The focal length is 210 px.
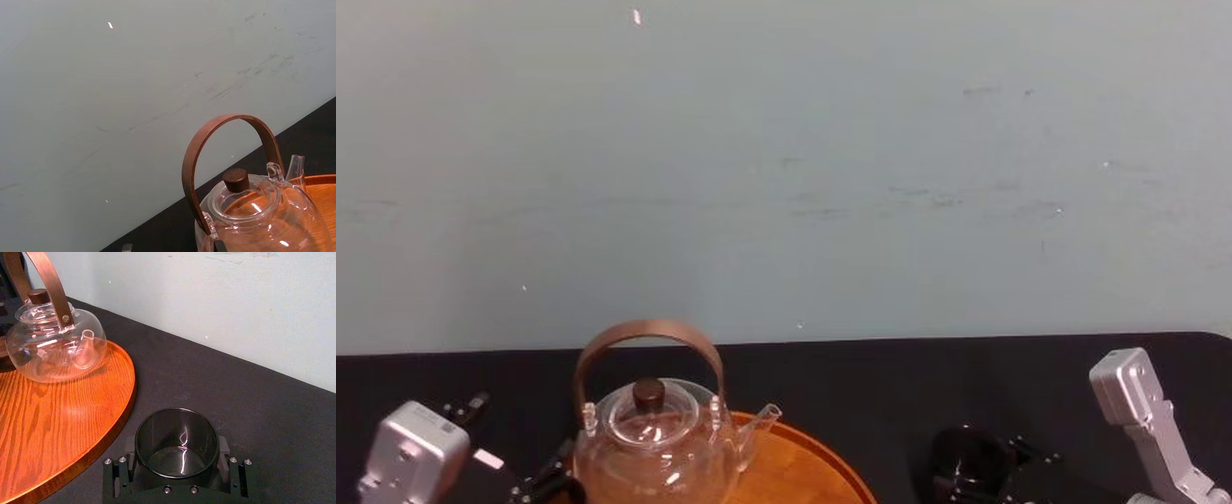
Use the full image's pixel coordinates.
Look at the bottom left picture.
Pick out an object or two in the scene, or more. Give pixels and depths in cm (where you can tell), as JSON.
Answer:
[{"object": "tray", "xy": [63, 409], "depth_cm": 27.9}, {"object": "black table", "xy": [251, 394], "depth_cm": 29.7}, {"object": "clear teapot", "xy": [52, 349]}]

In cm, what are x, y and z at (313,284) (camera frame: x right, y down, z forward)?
(18.2, -12.2, 25.7)

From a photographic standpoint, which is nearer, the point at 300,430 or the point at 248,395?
the point at 300,430

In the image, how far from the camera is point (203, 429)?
19.1 centimetres

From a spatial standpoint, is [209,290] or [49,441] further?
[209,290]

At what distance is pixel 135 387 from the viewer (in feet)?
0.988

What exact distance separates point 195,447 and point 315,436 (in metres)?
0.147

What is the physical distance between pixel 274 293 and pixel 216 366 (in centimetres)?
13.6

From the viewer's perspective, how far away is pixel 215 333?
1.277 ft

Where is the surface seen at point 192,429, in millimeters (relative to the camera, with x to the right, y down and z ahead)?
(23, 47, 201)

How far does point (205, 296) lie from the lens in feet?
1.203

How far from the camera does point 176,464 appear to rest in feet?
0.655

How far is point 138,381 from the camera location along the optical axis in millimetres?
330

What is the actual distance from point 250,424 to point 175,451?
0.345 ft

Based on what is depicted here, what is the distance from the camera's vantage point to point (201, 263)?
341 mm

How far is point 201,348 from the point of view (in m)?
0.404

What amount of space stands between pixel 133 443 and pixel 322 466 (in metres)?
0.193

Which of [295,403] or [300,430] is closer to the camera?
[300,430]
